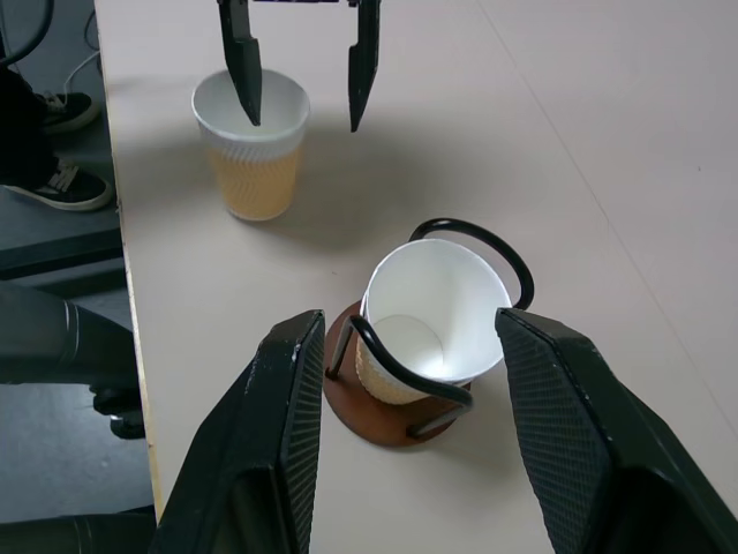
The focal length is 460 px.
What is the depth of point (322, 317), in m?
0.099
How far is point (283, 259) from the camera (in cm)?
34.4
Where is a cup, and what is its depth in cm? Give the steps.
Location: (255, 161)
Opposite edges: (208, 157), (306, 125)
Apparent span = sqrt((306 - 208)**2 + (157 - 125)**2) = 103 px
True span ~ 6.7 cm
Distance from the camera = focal length * true span / apparent span = 460 * 6.7 / 103 = 29.9 cm
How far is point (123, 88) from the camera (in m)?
0.390
